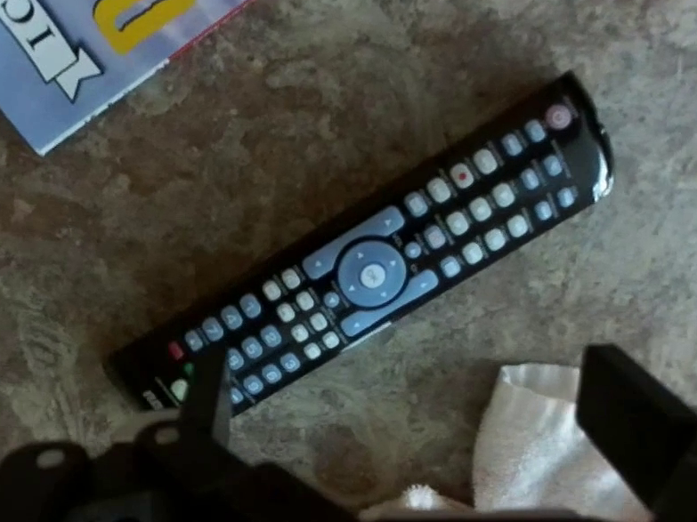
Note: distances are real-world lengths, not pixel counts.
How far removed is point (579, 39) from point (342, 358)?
156 millimetres

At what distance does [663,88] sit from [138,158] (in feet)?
0.673

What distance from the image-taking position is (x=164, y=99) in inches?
9.19

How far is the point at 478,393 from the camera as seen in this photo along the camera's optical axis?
0.299 meters

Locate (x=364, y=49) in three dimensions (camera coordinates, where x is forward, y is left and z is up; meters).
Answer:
(0.244, -0.005, 0.078)

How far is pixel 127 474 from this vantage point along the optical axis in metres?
0.108

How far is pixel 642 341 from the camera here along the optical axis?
0.304 metres

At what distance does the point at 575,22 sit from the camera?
10.12 inches

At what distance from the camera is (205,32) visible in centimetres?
22.5

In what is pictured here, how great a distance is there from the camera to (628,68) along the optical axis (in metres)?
0.266

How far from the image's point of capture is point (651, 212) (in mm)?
286

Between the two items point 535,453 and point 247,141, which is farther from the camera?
point 535,453

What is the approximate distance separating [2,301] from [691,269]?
28.8cm

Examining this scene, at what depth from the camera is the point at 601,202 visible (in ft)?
0.917

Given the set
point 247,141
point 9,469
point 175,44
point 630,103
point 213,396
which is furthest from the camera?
point 630,103

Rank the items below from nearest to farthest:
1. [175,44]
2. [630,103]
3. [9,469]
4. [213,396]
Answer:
1. [9,469]
2. [213,396]
3. [175,44]
4. [630,103]

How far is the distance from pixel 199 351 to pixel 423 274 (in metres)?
0.087

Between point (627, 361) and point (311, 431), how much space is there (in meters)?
0.170

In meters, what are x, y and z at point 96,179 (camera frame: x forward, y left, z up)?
(0.237, 0.094, 0.031)

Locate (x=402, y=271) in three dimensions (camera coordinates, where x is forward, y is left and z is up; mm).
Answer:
(237, -19, -4)

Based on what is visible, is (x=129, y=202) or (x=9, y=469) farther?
(x=129, y=202)

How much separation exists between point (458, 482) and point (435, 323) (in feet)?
0.279

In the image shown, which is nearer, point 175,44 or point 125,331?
point 175,44
